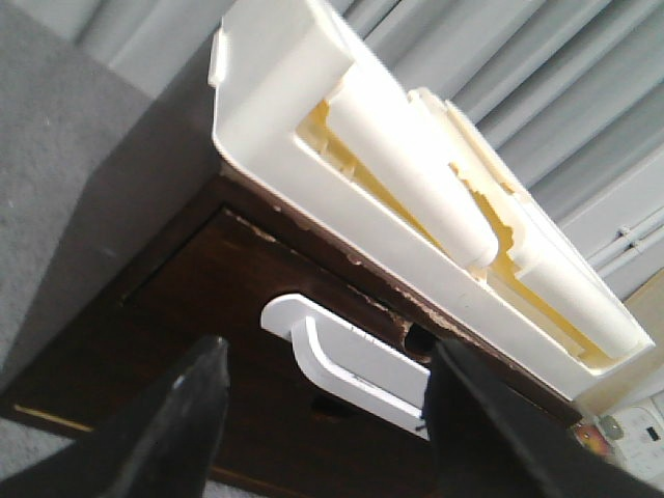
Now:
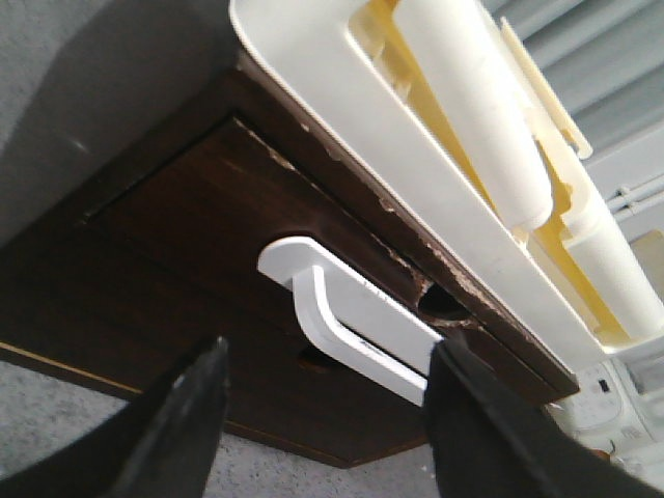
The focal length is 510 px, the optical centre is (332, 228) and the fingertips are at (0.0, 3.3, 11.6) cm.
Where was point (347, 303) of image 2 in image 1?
[339, 347]
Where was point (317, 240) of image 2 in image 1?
[305, 295]
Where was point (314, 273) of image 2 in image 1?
[307, 322]
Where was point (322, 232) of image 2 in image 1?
[308, 289]
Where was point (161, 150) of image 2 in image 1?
[174, 240]
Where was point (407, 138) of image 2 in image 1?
[358, 206]
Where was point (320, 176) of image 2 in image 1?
[296, 244]
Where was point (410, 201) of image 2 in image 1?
[374, 254]
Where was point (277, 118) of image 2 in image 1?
[255, 205]
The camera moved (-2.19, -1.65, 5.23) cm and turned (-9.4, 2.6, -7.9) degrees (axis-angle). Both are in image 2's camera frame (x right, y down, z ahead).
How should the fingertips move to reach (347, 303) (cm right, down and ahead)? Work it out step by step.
Same point in image 1: (339, 347)
Lens distortion: small
With the camera's turn undone = (339, 347) rotated by (9.4, -2.6, 7.9) degrees = (306, 260)
Parallax in y = 260 - 303 = -43 px
Pixels from centre = 260 - 228 = 32 px
Depth = (focal length * move down - pixels from centre * move ahead) / parallax = (510 * (-1.65) - 32 * 5.23) / (-43) = (-841.5 - 167.36) / (-43) = -1008.86 / (-43) = 23.5 cm
Right of the camera = (x - centre x) * depth / focal length = (347 - 332) * 23.5 / 510 = 0.7 cm
Down from the camera = (y - centre y) * depth / focal length = (303 - 228) * 23.5 / 510 = 3.5 cm
Offset = (right, down, depth) - fingertips = (0.7, 3.5, 23.5) - (0.0, 3.3, 11.6) = (0.7, 0.2, 11.9) cm
Between the fingers? no
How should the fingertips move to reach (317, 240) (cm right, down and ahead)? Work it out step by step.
Same point in image 1: (305, 295)
Lens distortion: small
With the camera's turn undone = (305, 295) rotated by (9.4, -2.6, 7.9) degrees = (279, 205)
Parallax in x = 279 - 317 = -38 px
Pixels from centre = 279 - 332 = -53 px
Depth = (focal length * move right - pixels from centre * move ahead) / parallax = (510 * (-2.19) - (-53) * 5.23) / (-38) = (-1116.9 - (-277.19)) / (-38) = -839.71 / (-38) = 22.1 cm
Right of the camera = (x - centre x) * depth / focal length = (317 - 332) * 22.1 / 510 = -0.7 cm
Down from the camera = (y - centre y) * depth / focal length = (240 - 228) * 22.1 / 510 = 0.5 cm
Offset = (right, down, depth) - fingertips = (-0.7, 0.5, 22.1) - (0.0, 3.3, 11.6) = (-0.7, -2.8, 10.5) cm
Between the fingers? no
